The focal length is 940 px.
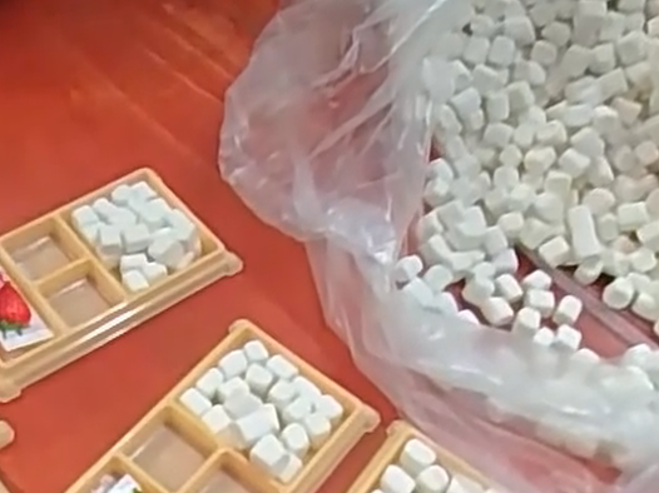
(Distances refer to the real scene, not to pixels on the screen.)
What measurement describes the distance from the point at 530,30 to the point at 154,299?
0.779ft

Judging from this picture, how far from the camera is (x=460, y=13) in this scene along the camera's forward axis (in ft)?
1.643

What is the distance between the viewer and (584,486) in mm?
411

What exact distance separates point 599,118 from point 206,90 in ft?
0.702

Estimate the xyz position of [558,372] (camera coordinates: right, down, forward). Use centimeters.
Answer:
(10.4, 5.9, 45.0)

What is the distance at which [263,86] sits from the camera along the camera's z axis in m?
0.487

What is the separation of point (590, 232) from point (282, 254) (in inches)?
5.94

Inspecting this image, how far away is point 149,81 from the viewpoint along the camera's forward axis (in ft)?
1.796

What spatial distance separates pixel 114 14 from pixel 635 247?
1.078ft

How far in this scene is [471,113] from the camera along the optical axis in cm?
51.2

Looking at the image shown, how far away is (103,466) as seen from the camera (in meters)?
0.378

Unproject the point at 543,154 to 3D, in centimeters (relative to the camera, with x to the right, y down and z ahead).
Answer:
(10.6, -4.5, 50.5)

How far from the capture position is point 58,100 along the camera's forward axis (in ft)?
1.729

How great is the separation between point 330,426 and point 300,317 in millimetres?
69

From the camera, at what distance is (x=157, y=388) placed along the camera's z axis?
411 millimetres

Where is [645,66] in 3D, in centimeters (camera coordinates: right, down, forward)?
(15.6, -8.9, 51.3)

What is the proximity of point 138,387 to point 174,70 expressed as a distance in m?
0.222

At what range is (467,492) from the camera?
0.402 m

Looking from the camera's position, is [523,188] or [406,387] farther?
[523,188]
